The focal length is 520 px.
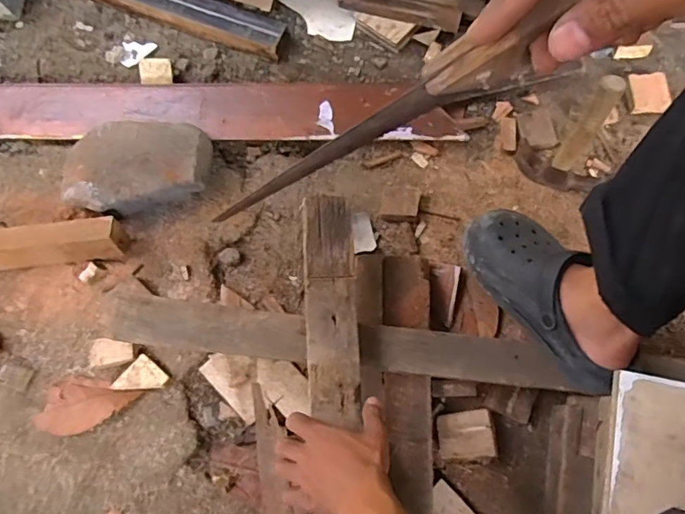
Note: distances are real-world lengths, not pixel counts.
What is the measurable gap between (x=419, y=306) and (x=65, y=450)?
0.522 metres

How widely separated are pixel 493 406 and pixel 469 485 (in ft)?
0.360

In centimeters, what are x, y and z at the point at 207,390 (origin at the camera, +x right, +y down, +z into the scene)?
(-19.3, 19.3, 75.1)

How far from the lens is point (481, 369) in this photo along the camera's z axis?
2.071ft

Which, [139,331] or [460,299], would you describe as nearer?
[139,331]

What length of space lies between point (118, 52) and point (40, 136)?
0.673ft

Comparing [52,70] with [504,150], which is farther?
[52,70]

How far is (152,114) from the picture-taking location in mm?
852

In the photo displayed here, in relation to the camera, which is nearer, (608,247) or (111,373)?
(608,247)

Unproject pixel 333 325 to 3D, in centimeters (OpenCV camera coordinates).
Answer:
(-1.0, 7.9, 59.7)

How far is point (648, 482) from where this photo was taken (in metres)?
0.437

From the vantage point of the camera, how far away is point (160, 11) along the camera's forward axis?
920mm

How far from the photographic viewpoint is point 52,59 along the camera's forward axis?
0.940m

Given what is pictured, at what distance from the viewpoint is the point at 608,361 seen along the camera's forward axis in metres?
0.568

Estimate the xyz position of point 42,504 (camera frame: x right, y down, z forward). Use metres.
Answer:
(-0.401, 0.333, 0.703)

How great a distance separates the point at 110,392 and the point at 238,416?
18.3 cm

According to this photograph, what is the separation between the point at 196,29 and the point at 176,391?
599 mm

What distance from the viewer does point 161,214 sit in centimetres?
82.8

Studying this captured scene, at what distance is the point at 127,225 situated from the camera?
2.695 ft

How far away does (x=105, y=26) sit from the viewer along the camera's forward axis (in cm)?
95.9

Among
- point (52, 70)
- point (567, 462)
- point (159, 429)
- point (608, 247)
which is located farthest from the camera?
point (52, 70)

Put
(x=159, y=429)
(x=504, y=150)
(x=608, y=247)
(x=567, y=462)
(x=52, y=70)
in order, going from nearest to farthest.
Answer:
(x=608, y=247) → (x=567, y=462) → (x=159, y=429) → (x=504, y=150) → (x=52, y=70)

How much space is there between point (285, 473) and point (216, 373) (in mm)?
248
